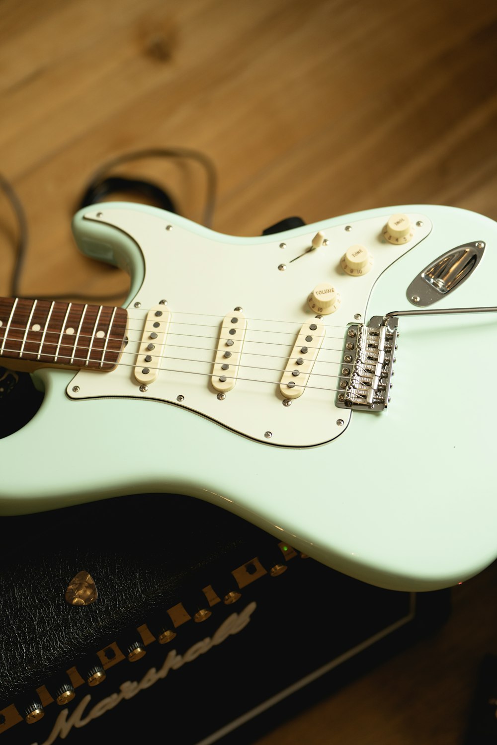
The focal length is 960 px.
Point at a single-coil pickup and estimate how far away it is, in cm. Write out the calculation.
Pixel: (229, 351)
Endpoints: (220, 393), (237, 311)
Size in pixels = √((237 − 220)² + (393 − 311)²) = 84 px
Real size ≈ 7.2 cm
Depth = focal length × real size / size in pixels = 960 × 7.2 / 84 = 82.3 cm
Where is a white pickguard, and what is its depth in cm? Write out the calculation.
Pixel: (266, 312)
Endpoints: (69, 384), (394, 309)
Size in pixels = √((394 − 69)² + (384 − 309)²) = 334 px
Real size ≈ 29.4 cm
Depth = focal length × real size / size in pixels = 960 × 29.4 / 334 = 84.5 cm
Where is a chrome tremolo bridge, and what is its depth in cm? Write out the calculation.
Pixel: (367, 365)
Endpoints: (358, 408), (379, 316)
Size in pixels = √((379 − 358)² + (408 − 316)²) = 94 px
Real size ≈ 7.9 cm
Depth = focal length × real size / size in pixels = 960 × 7.9 / 94 = 80.7 cm
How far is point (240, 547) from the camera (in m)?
0.82
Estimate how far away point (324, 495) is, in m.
0.77
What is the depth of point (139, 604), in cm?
79.9
